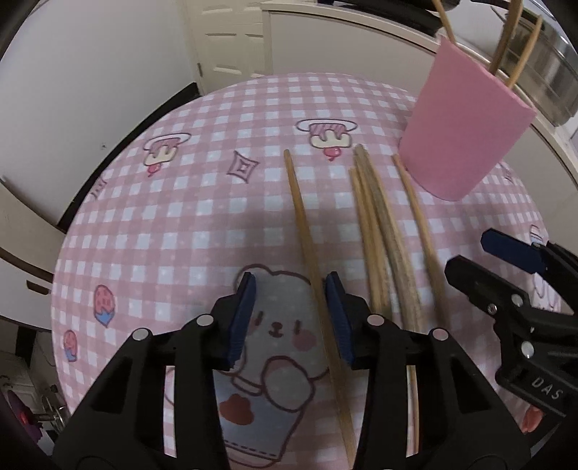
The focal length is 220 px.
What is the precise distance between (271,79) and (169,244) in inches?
8.26

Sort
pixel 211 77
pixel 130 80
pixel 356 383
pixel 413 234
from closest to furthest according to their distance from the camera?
1. pixel 356 383
2. pixel 413 234
3. pixel 130 80
4. pixel 211 77

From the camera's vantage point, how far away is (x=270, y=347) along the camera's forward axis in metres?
0.11

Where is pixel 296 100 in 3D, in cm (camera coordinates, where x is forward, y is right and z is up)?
(20.1, 0.5, 12.3)

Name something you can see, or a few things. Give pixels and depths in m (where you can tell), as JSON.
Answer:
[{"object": "pink checked cloth", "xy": [180, 216], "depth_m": 0.144}, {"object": "steel pot", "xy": [556, 90]}]

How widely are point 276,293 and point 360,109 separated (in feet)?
0.61

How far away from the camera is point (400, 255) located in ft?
0.43

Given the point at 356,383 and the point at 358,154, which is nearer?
the point at 356,383

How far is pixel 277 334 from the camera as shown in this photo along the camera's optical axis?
113 millimetres

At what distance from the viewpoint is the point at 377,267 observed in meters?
0.13

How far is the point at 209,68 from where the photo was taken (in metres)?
1.11

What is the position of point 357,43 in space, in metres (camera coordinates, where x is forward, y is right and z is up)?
(0.285, 0.116, 0.313)

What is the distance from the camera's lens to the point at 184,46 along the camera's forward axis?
985 millimetres

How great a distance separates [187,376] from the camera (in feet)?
0.16

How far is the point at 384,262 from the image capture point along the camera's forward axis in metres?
0.13

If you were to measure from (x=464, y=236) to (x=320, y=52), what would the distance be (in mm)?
399

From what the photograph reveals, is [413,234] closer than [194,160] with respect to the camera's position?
Yes

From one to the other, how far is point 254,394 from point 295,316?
0.175ft
